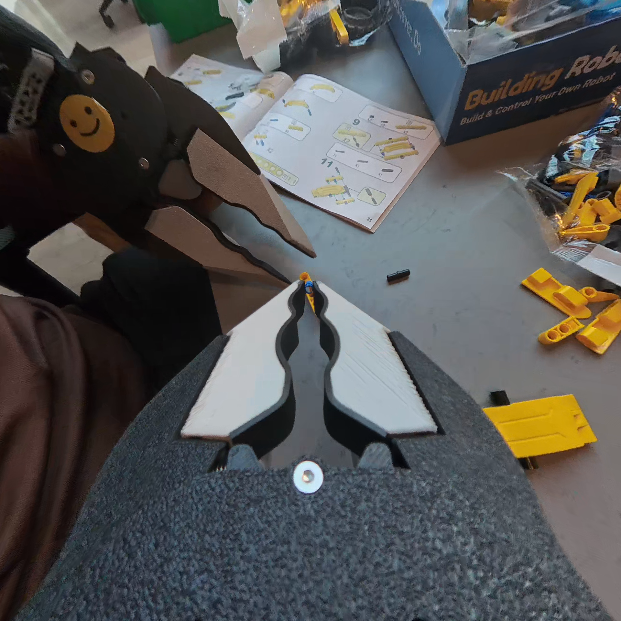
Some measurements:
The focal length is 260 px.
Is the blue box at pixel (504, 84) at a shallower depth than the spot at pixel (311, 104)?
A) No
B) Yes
B)
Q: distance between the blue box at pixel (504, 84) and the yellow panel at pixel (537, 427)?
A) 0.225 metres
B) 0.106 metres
A)
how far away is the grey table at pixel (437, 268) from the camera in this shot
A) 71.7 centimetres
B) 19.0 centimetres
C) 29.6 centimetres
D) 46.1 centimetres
B)
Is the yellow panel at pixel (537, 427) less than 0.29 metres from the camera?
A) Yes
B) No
A)
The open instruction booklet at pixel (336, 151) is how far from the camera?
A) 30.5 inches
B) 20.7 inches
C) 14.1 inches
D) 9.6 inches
D)
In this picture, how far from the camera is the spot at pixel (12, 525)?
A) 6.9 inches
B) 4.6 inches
A)
